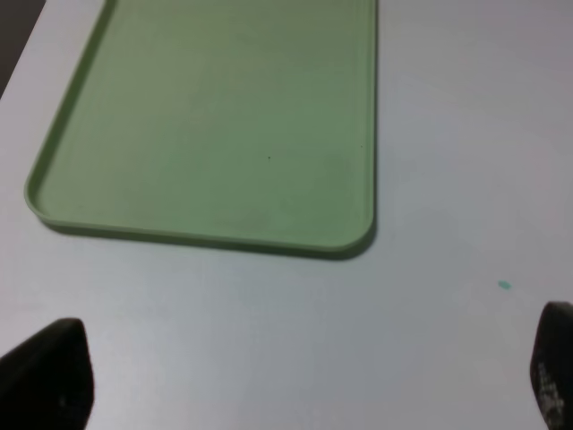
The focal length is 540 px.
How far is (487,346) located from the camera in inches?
14.41

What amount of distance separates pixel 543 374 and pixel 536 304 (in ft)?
0.950

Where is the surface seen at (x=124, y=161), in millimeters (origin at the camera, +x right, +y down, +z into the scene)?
(-132, -45, 434)

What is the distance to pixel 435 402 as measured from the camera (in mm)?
345

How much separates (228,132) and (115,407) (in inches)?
8.98

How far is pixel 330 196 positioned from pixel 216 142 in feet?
0.347

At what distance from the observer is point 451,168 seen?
444 mm

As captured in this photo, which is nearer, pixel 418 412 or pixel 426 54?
pixel 418 412

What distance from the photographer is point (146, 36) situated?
1.675 feet

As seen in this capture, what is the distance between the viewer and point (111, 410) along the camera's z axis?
336mm

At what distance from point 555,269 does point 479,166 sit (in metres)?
0.100

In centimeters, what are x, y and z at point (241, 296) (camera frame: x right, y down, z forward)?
(-3.4, 5.4, 37.8)

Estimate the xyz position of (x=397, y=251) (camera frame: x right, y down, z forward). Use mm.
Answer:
(79, 24, 401)

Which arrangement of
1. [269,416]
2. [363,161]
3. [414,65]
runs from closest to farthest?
[269,416] → [363,161] → [414,65]

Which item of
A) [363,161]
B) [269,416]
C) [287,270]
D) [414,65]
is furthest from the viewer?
[414,65]

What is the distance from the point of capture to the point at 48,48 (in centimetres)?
50.1

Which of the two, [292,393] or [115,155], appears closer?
[292,393]

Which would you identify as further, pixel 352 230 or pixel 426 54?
pixel 426 54

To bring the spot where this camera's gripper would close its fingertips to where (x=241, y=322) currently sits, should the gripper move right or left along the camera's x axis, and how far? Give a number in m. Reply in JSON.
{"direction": "left", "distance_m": 0.037}

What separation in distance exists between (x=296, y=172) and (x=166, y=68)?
162 mm

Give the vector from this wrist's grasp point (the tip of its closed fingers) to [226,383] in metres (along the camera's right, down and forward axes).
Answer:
(-0.044, 0.075, 0.223)

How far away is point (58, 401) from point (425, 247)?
32.9 centimetres

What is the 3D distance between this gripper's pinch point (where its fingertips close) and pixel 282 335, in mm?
245

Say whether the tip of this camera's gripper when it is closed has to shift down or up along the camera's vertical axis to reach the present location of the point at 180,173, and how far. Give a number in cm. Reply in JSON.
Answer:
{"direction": "up", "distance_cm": 6.6}

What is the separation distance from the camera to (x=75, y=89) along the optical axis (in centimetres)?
46.9

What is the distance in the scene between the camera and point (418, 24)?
1.763ft

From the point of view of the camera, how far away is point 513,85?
49.7 centimetres
